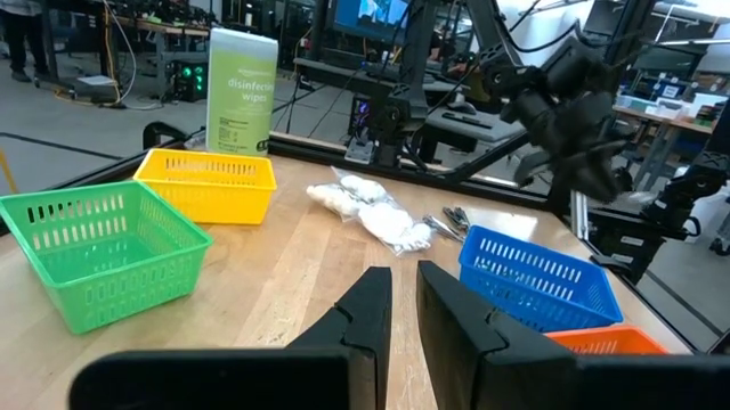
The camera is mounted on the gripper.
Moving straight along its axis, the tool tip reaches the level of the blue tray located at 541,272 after 11.6 in.
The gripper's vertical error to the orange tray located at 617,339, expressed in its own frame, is 6.3 in down.
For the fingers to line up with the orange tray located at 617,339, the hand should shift 8.1 in right.
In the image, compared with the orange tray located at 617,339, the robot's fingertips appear higher.
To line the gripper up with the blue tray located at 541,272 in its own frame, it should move 7.7 in right and 6.6 in down.
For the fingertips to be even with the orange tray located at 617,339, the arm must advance 6.5 in.
